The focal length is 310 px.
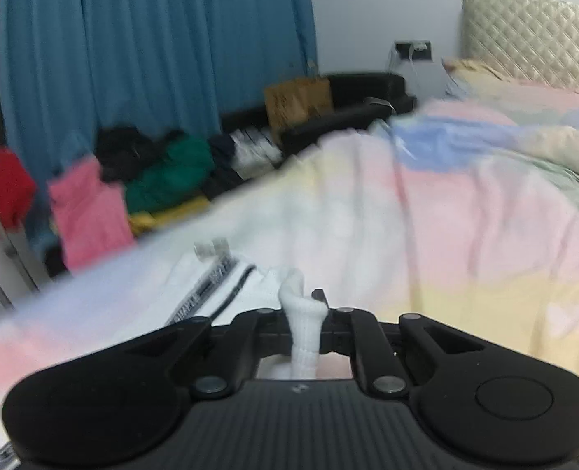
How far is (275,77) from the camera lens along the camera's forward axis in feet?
5.192

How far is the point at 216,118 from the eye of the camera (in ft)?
4.545

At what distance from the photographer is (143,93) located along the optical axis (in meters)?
1.171

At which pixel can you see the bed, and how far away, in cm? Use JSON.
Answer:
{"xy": [480, 223], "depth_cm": 32.1}

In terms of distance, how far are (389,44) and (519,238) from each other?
1.524 metres

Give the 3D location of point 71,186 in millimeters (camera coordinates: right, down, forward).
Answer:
(-800, -171, 902)

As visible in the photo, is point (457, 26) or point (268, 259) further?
point (457, 26)

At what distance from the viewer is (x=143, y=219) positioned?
2.679 feet

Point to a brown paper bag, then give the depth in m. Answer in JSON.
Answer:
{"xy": [297, 100], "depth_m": 1.293}

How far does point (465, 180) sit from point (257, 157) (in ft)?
2.542

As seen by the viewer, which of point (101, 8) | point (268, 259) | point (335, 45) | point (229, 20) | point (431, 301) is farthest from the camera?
point (335, 45)

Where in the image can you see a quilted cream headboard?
[543,38]

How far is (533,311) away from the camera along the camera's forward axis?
0.212 metres

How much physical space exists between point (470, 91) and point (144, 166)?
110.4cm

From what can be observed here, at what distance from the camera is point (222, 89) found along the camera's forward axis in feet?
4.629

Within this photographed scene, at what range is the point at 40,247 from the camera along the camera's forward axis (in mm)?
827

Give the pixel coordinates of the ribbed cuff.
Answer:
[302,330]

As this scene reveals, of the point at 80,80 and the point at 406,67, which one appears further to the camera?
the point at 406,67

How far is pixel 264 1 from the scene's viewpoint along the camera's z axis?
4.527 ft

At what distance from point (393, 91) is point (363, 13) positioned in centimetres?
66.7

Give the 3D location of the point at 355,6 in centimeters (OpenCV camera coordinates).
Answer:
(37.0, -132.4, 138.4)
